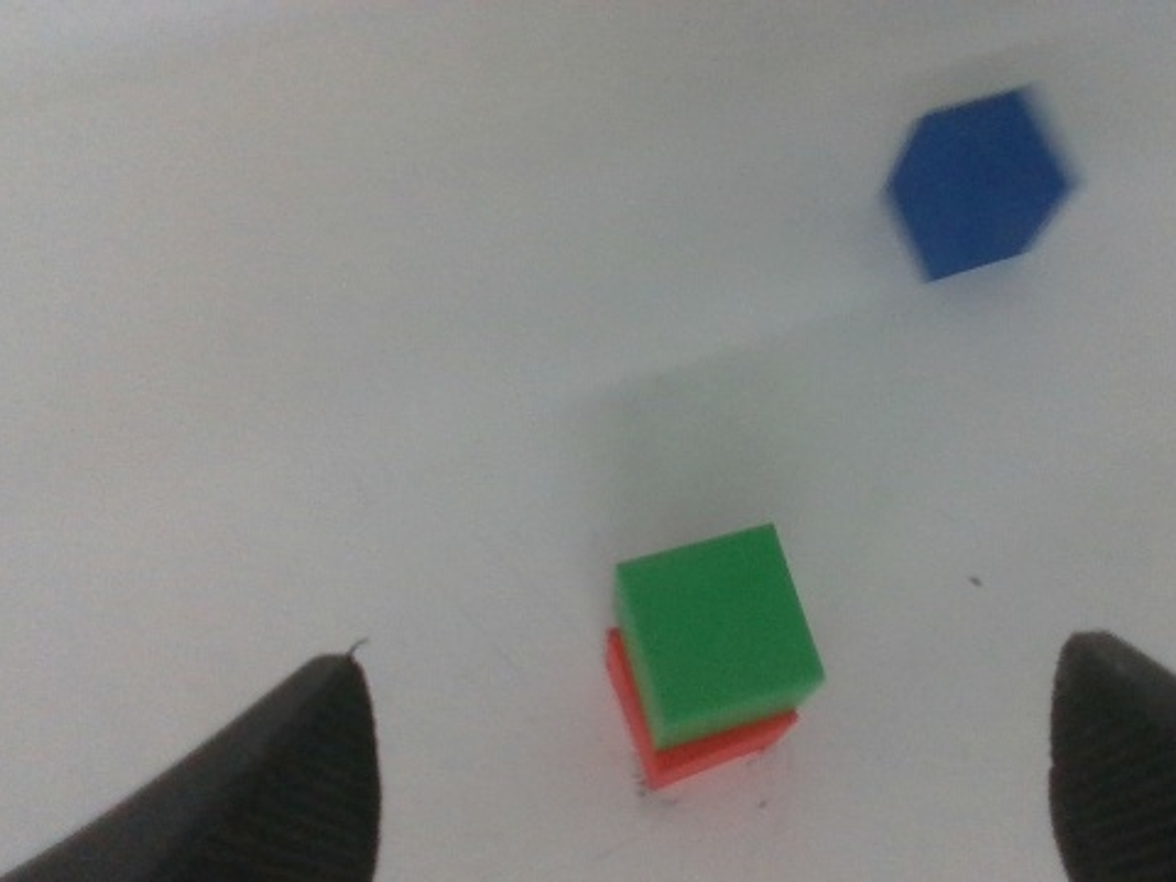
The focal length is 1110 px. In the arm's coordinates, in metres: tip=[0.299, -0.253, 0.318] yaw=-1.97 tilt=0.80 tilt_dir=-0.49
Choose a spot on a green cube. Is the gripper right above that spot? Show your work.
Green cube: pixel (719, 645)
Going straight down, the gripper lands at: (639, 866)
Gap right in the image: about 0.021 m
Gap up in the image: about 0.053 m
Image right, in the arm's axes = (cos(yaw), sin(yaw)) = (cos(-1.97), sin(-1.97)) = (-0.389, -0.921)
Image up, in the arm's axes = (-sin(yaw), cos(yaw)) = (0.921, -0.389)
Move = gap right * image right + gap up * image up = 0.021 * (-0.389, -0.921) + 0.053 * (0.921, -0.389) = (0.041, -0.040) m
Target = tip + move = (0.299, -0.253) + (0.041, -0.040) = (0.340, -0.293) m
Distance to move = sqrt(0.041^2 + (-0.040)^2) = 0.057 m
Lined up (within 0.02 m)? 0.057 >= 0.02, so no
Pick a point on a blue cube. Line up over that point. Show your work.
Blue cube: pixel (981, 182)
Going straight down, the gripper lands at: (639, 866)
Gap right in the image: about 0.142 m
Gap up in the image: about 0.249 m
Image right, in the arm's axes = (cos(yaw), sin(yaw)) = (cos(-1.97), sin(-1.97)) = (-0.389, -0.921)
Image up, in the arm's axes = (-sin(yaw), cos(yaw)) = (0.921, -0.389)
Move = gap right * image right + gap up * image up = 0.142 * (-0.389, -0.921) + 0.249 * (0.921, -0.389) = (0.174, -0.228) m
Target = tip + move = (0.299, -0.253) + (0.174, -0.228) = (0.473, -0.481) m
Distance to move = sqrt(0.174^2 + (-0.228)^2) = 0.287 m
Lined up already (within 0.02 m)? 0.287 >= 0.02, so no
